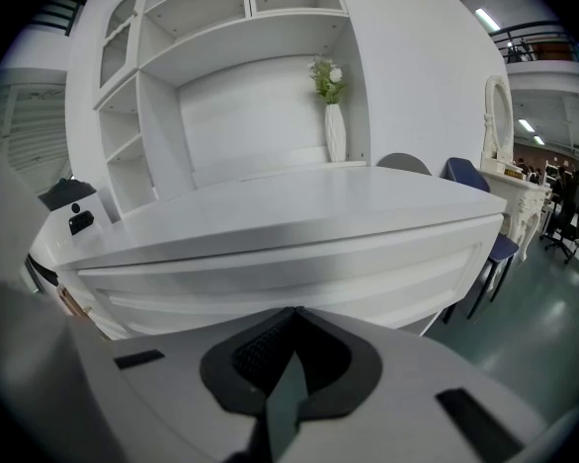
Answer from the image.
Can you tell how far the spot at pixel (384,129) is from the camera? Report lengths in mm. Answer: 541 mm
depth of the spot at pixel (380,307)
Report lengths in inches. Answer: 4.3 in
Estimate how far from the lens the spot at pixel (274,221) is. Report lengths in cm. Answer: 10.3 cm
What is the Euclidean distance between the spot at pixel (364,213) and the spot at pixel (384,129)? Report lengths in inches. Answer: 29.3 in
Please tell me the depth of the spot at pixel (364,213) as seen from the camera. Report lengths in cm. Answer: 9.7 cm
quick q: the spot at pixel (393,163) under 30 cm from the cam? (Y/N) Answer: N
